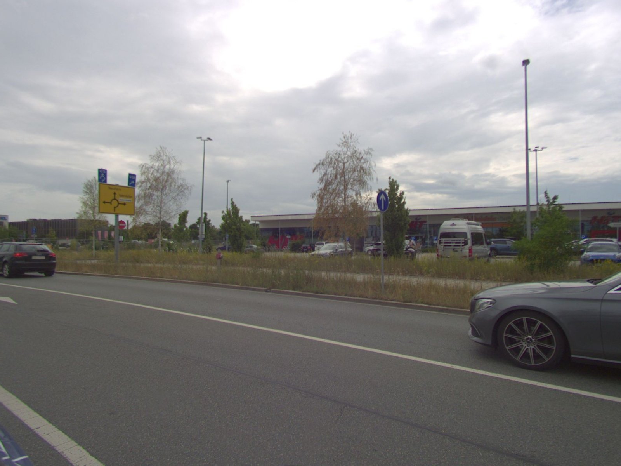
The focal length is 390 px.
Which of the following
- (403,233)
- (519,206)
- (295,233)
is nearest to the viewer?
(403,233)

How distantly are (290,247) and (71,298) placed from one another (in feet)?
169

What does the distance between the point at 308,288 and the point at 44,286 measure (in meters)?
9.02

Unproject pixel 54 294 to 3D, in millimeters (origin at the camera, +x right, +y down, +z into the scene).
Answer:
(-7055, 1636, 10428)

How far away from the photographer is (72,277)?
16179mm

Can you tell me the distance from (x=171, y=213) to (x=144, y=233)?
3.38 meters

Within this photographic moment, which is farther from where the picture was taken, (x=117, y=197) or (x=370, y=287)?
(x=117, y=197)

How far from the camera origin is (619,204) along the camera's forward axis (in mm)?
50580

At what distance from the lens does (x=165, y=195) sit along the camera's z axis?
26.3 metres

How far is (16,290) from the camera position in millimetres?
11277

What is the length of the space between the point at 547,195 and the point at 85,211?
3768 centimetres

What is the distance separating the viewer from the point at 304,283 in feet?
37.6

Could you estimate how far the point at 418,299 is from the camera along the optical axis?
9287 mm

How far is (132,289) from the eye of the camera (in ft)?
39.0

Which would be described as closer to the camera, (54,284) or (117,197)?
(54,284)

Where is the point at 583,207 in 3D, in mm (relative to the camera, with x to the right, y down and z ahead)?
(35719, -3240, 52010)

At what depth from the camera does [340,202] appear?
18.1 metres

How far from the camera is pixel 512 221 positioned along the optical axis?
175ft

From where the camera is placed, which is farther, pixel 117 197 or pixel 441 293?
pixel 117 197

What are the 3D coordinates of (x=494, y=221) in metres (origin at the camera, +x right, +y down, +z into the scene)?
(27.99, -1.75, 59.98)

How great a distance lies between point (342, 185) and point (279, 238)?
56.3 meters

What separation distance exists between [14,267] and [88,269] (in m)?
3.11

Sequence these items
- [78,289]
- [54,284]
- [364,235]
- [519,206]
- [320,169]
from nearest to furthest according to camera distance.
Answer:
[78,289] < [54,284] < [364,235] < [320,169] < [519,206]
